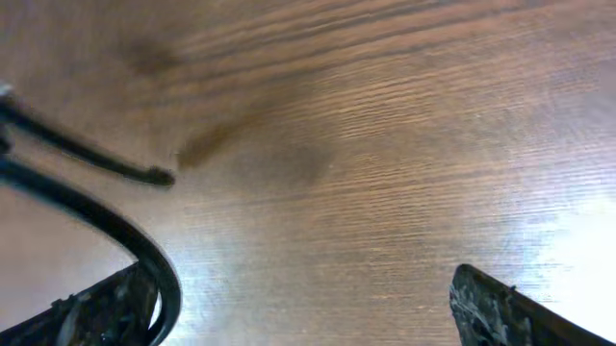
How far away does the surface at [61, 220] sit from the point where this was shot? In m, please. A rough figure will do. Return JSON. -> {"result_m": 0.24}
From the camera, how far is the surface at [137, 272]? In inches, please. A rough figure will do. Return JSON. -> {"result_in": 3}
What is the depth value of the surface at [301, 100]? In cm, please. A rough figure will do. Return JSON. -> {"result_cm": 18}
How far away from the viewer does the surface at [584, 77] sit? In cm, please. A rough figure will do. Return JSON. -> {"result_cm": 14}
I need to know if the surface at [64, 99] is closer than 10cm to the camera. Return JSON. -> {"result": false}
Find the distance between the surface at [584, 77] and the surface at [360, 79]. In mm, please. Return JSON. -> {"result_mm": 102}
